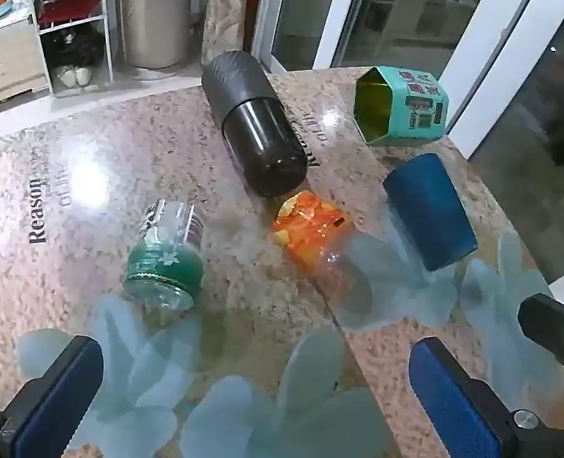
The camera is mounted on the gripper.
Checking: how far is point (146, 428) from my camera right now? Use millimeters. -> Point (146, 428) sits about 255 mm away.
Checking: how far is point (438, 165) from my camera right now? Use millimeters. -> Point (438, 165) sits about 382 mm away.
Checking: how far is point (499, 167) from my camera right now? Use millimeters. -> Point (499, 167) sits about 977 mm away.
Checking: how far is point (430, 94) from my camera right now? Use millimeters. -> Point (430, 94) sits about 416 mm away.
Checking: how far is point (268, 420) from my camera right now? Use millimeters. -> Point (268, 420) sits about 281 mm away.
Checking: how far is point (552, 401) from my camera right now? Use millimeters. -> Point (552, 401) sits about 335 mm away.
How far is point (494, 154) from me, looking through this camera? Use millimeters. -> I'd estimate 920 mm.
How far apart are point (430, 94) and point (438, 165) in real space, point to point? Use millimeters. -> The distance is about 104 mm.
